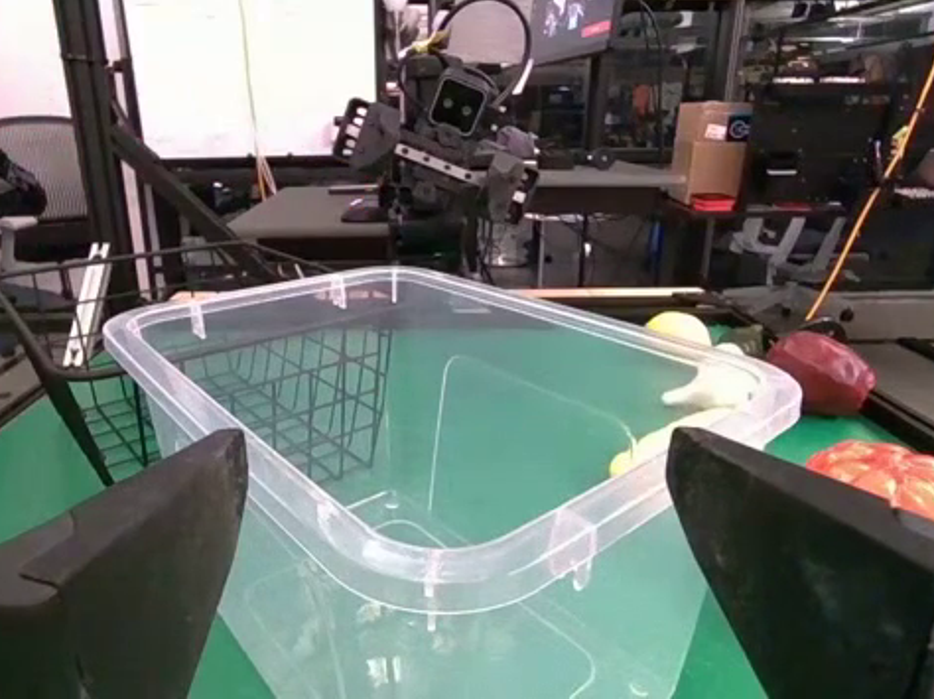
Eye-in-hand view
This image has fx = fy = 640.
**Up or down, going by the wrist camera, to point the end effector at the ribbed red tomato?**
down

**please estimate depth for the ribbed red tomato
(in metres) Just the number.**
0.332

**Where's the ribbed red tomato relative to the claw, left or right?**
right

